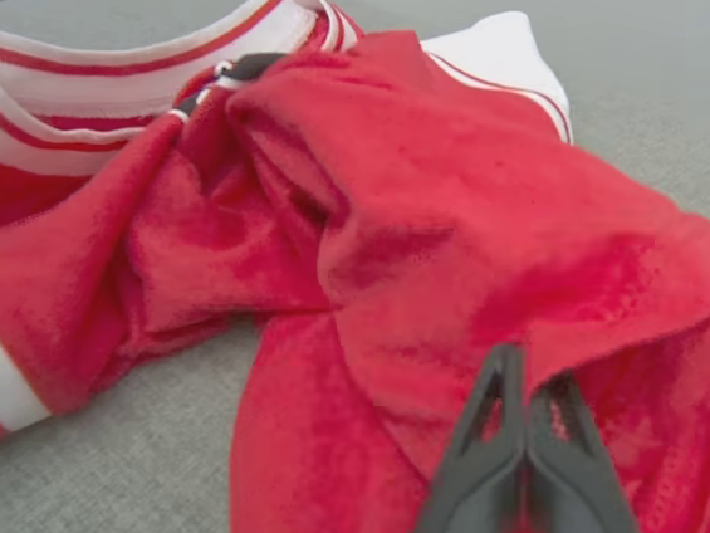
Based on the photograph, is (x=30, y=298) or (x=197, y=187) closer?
(x=30, y=298)

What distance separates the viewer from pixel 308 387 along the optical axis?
0.477 feet

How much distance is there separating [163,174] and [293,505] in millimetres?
90

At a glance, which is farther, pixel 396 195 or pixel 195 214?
pixel 195 214

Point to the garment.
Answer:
(484, 223)

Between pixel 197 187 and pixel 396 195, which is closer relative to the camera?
pixel 396 195

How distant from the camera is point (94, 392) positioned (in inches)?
6.52

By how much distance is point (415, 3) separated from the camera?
2.489ft

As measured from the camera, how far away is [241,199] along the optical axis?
0.178 metres

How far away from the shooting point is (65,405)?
0.157 m

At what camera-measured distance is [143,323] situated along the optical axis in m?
0.166

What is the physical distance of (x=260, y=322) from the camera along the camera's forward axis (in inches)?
6.79

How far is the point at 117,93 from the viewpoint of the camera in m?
0.202

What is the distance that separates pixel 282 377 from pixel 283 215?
42mm

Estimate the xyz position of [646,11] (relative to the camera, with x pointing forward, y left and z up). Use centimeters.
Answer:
(53.7, -26.2, 23.7)

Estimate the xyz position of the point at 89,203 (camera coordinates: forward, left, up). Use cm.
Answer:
(16.3, 5.8, 1.4)

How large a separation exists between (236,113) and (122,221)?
3.8cm

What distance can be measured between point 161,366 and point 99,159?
0.062m
